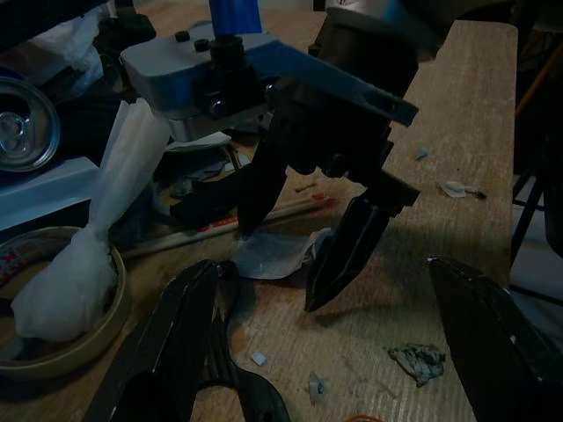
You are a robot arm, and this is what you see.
Which is farther out, the surface at (138, 224) or the surface at (34, 109)? -> the surface at (138, 224)
Estimate the real-world distance between the surface at (495, 291) and the surface at (209, 384). Use centimetres. -> 14.5 cm
Distance of the surface at (209, 384) from the lens (centimetres)? -> 17.8 cm
Depth reading at the surface at (67, 294) (centimetres)? -> 17.6 cm
Checking: how far is the surface at (445, 215) from my camera right now (centimetres)? -> 25.0 cm
Of the two, the surface at (198, 40) and the surface at (495, 291), which one is farther back? -> the surface at (198, 40)
